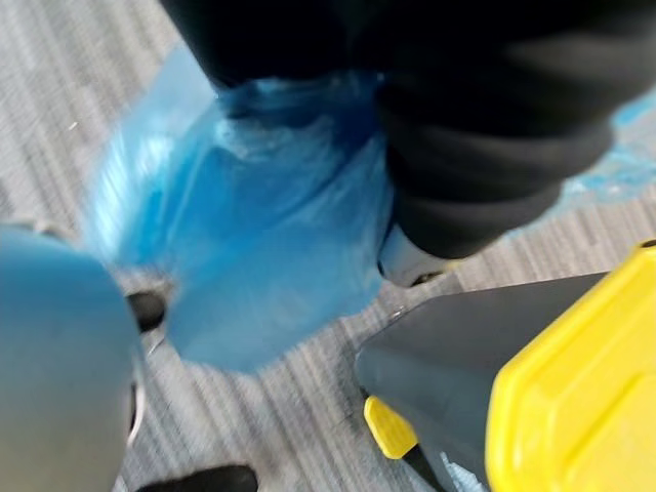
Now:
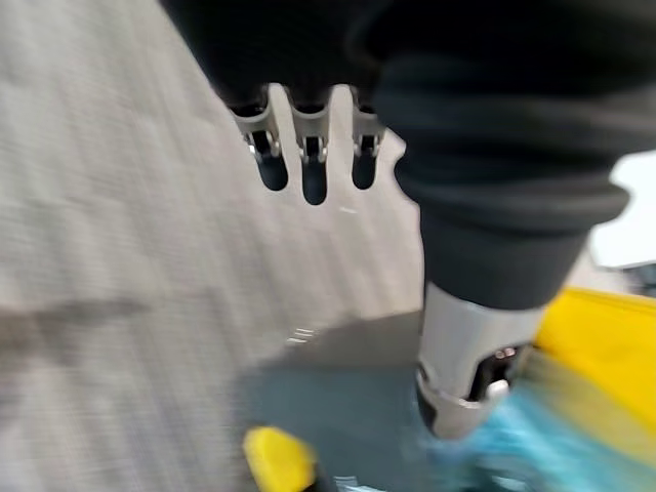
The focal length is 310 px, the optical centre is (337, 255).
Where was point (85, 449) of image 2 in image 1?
[240, 412]
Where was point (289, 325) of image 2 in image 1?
[387, 302]
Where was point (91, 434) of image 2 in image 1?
[242, 401]
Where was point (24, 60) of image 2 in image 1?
[132, 104]
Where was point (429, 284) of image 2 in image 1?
on the gripper
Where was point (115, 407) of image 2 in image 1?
[255, 381]
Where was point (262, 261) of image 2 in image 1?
hidden
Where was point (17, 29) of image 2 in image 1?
[119, 74]
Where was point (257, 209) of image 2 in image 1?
hidden
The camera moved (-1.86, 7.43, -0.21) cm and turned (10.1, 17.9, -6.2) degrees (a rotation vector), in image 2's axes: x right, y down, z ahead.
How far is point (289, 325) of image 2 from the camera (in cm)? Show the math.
Match in image 1: (387, 302)
Lens distortion: small
Corrected for the turn = (387, 302) rotated by (-10.1, -17.9, 6.2) degrees = (281, 361)
Parallax in y = 361 − 325 = 36 px
Pixels from centre = 361 − 255 = 106 px
Depth = (focal length × move down − pixels from centre × move ahead) / parallax = (310 × 7.43 − 106 × (-0.21)) / 36 = (2303.3 − (-22.26)) / 36 = 2325.56 / 36 = 64.6 cm
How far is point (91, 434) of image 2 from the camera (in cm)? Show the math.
Match in image 1: (242, 401)
Lens distortion: small
Corrected for the turn = (242, 401) rotated by (-10.1, -17.9, 6.2) degrees = (74, 491)
Parallax in y = 491 − 434 = 57 px
Pixels from centre = 491 − 255 = 236 px
Depth = (focal length × move down − pixels from centre × move ahead) / parallax = (310 × 7.43 − 236 × (-0.21)) / 57 = (2303.3 − (-49.56)) / 57 = 2352.86 / 57 = 41.3 cm
